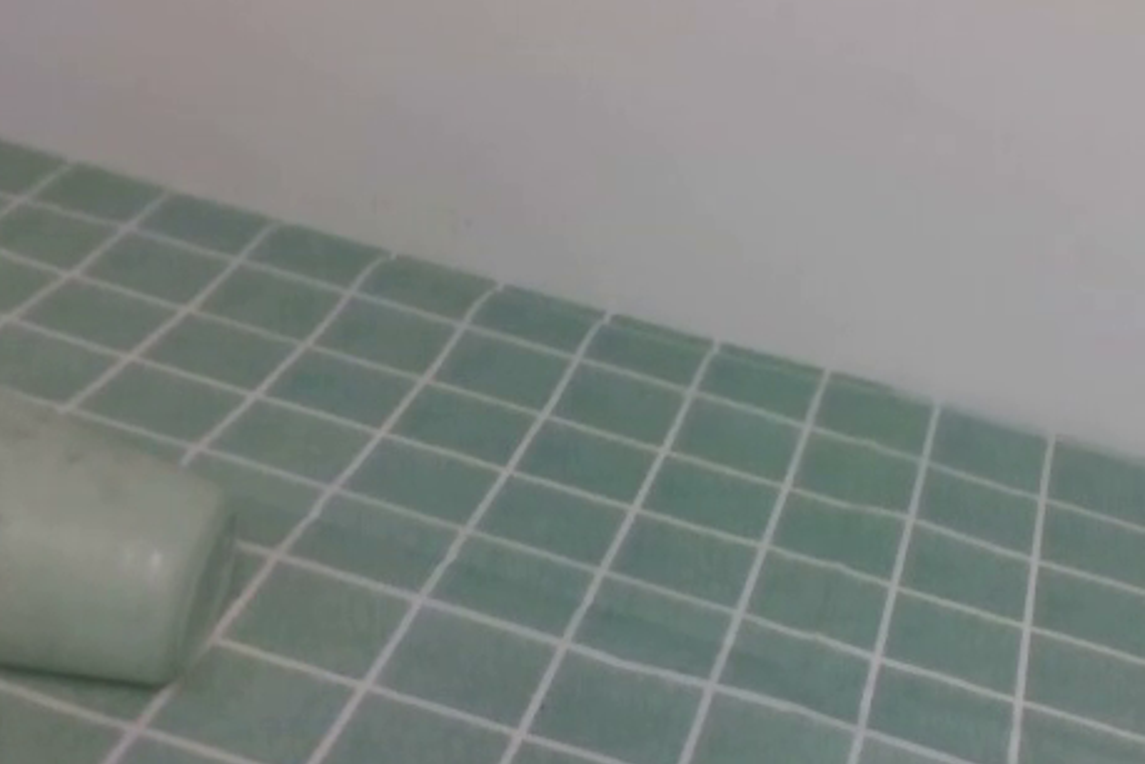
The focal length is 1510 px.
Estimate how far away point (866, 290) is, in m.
0.61
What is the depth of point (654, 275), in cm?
63.3
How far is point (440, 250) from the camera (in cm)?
65.0
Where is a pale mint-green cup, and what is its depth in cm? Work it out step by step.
Location: (83, 550)
Opposite edges: (57, 672), (90, 430)
Size in pixels = √((90 − 57)² + (672 − 430)²) = 244 px
True size ≈ 7.3 cm
Distance from the camera = focal length × true size / size in pixels = 1510 × 7.3 / 244 = 45.2 cm
